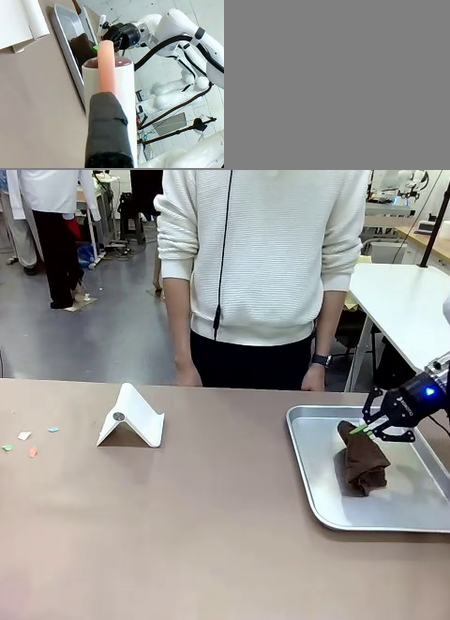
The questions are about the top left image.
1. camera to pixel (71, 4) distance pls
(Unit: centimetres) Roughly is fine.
124 cm
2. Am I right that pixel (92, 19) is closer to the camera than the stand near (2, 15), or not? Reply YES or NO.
NO
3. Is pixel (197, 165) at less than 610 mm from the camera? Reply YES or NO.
NO
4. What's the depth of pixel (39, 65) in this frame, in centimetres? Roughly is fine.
65 cm
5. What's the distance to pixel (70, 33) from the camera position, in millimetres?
1034 mm
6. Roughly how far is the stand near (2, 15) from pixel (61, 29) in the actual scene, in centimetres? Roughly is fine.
41 cm
